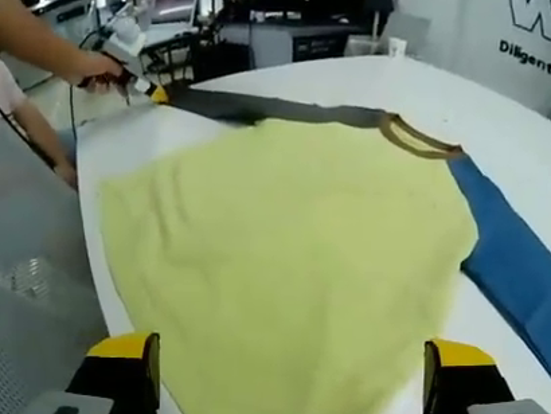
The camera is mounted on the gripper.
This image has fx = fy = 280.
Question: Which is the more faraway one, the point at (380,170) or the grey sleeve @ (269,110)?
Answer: The grey sleeve @ (269,110).

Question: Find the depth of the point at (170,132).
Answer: 0.417 meters.

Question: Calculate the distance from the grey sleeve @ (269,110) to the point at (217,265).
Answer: 0.318 meters.

